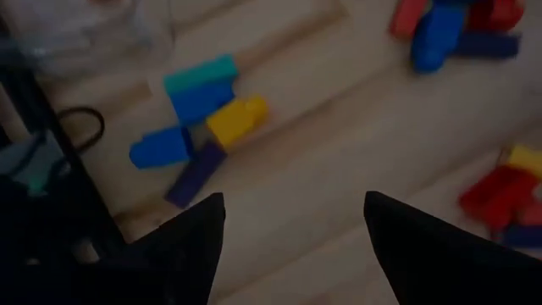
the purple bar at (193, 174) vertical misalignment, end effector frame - Down 2.4 in
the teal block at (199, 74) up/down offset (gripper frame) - Up 1.5 in
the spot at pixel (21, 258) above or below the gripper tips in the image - Below
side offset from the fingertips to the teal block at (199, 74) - Left 3.3 in
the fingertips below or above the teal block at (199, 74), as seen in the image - Below
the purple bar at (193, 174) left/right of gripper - Left
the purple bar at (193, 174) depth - 11.2 in
